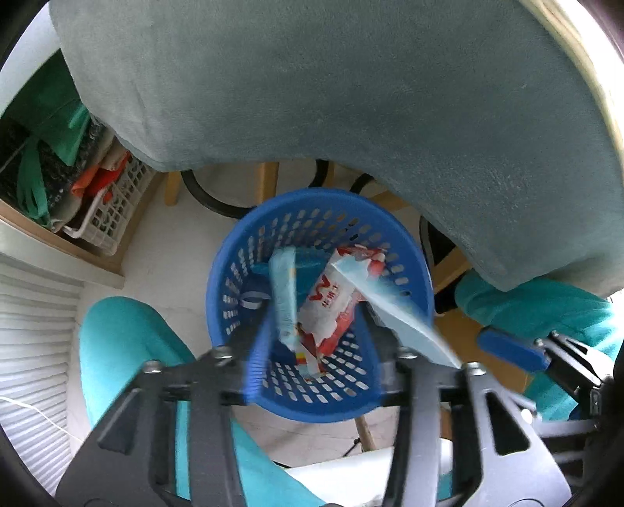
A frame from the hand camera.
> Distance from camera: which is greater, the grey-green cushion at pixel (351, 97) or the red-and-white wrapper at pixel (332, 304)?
the red-and-white wrapper
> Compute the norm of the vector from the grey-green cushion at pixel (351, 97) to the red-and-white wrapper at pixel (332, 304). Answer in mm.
233mm
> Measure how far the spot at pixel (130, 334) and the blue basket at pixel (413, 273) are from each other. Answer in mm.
310mm
